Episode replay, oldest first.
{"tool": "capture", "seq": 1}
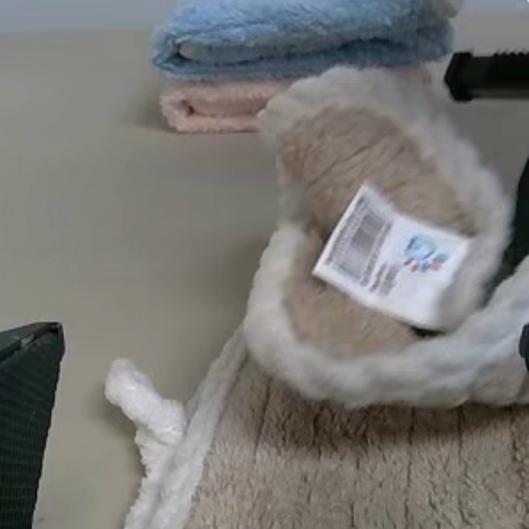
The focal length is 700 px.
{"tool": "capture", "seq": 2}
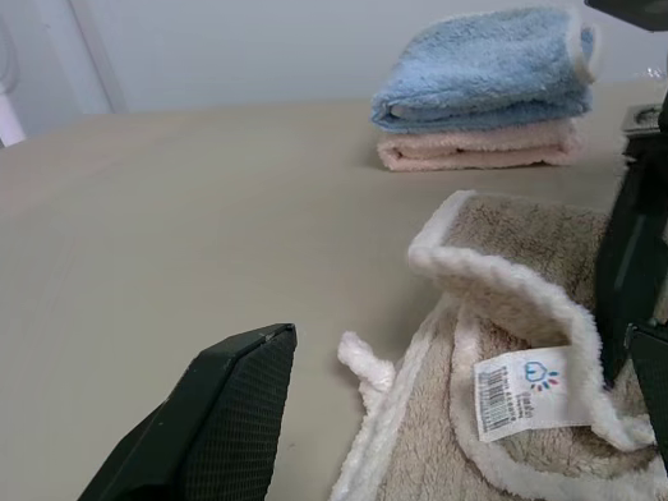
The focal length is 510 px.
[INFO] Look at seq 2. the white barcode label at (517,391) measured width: 2.7 centimeters
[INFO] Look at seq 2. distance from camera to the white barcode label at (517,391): 14.7 centimeters
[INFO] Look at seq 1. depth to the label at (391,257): 17.1 centimeters
